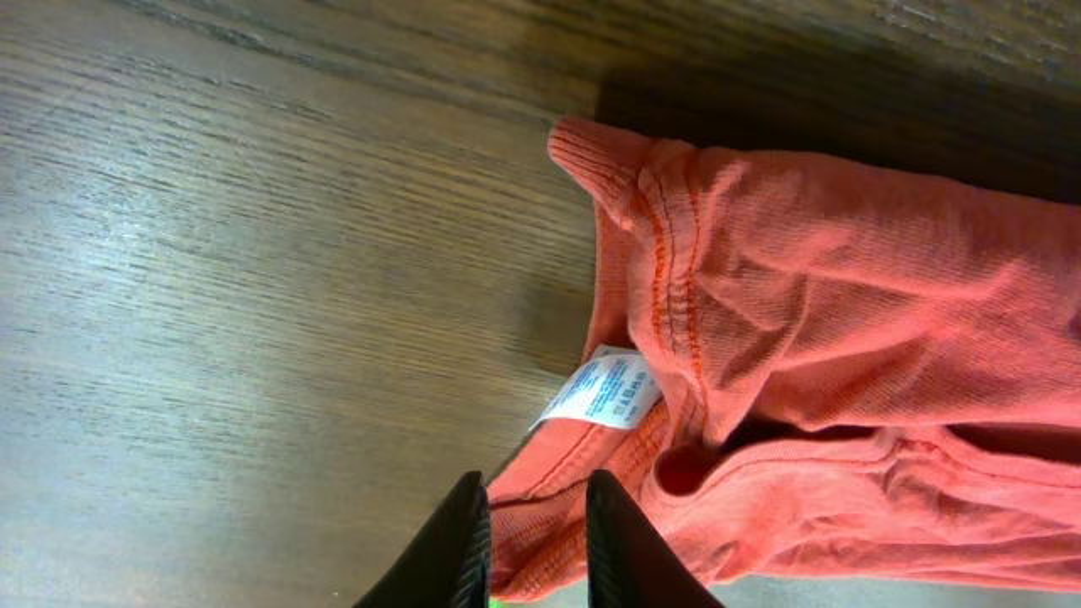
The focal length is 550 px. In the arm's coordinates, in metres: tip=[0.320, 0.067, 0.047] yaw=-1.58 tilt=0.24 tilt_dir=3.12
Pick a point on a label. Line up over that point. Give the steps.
Label: pixel (600, 389)
Going straight down, the gripper lands at: (541, 296)
Gap right in the image ≈ 0.015 m
Gap up in the image ≈ -0.019 m
Image right, in the arm's axes = (cos(yaw), sin(yaw)) = (cos(-1.58), sin(-1.58)) = (-0.009, -1.000)
Image up, in the arm's axes = (-sin(yaw), cos(yaw)) = (1.000, -0.009)
Move = gap right × image right + gap up × image up = 0.015 × (-0.009, -1.000) + (-0.019) × (1.000, -0.009) = (-0.019, -0.015) m
New position = tip + move = (0.320, 0.067) + (-0.019, -0.015) = (0.301, 0.052) m
Length of the move = √((-0.019)² + (-0.015)²) = 0.024 m
Lined up before moving (within 0.02 m)? 0.024 ≥ 0.02, so no
